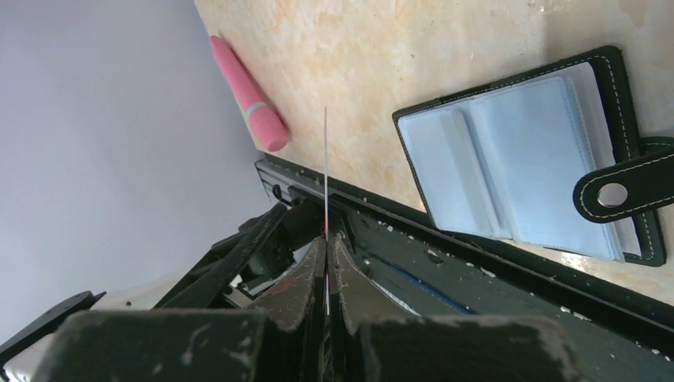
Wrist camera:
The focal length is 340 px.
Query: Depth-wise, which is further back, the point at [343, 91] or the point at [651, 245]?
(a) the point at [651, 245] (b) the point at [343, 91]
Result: b
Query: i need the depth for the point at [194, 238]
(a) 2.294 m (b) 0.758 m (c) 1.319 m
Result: b
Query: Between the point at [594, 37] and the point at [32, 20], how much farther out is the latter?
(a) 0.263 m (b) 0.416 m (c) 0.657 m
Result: b
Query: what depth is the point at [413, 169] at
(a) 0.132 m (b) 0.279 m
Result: b
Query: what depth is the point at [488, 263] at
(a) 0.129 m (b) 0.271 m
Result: b
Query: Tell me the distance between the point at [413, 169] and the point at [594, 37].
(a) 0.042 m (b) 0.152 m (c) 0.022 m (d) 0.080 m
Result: b
